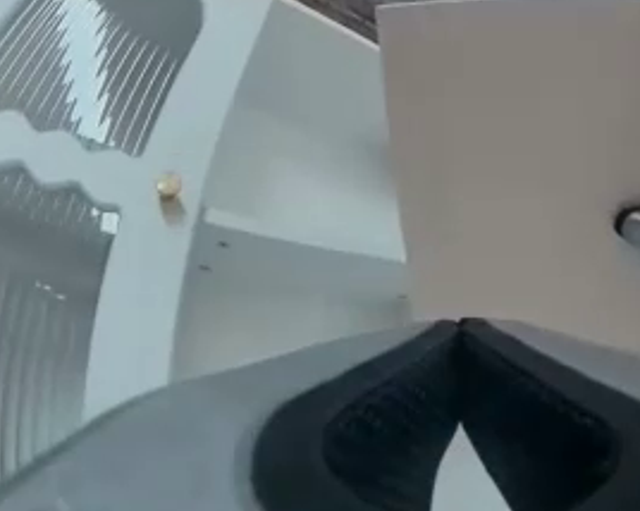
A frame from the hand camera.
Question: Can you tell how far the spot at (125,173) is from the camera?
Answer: 30.2 centimetres

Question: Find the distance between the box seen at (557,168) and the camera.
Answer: 18.1 centimetres

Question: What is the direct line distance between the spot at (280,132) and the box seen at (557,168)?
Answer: 56.8 centimetres

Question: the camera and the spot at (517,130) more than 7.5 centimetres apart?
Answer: Yep

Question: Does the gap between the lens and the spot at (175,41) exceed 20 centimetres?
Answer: Yep

